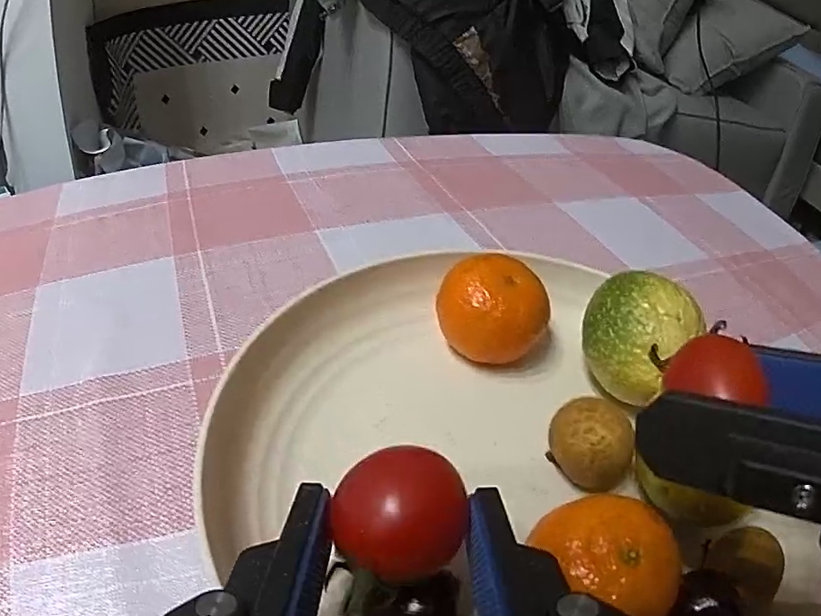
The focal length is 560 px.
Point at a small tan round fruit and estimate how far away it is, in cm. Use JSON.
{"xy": [592, 429], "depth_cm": 15.7}
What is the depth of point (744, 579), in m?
0.123
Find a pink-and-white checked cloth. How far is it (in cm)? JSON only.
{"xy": [56, 380], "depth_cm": 18.7}
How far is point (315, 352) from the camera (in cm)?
19.2
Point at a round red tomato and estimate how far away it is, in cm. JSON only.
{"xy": [399, 510], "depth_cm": 10.6}
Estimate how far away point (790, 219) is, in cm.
141.6
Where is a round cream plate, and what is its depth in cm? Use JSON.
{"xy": [326, 389], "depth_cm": 18.8}
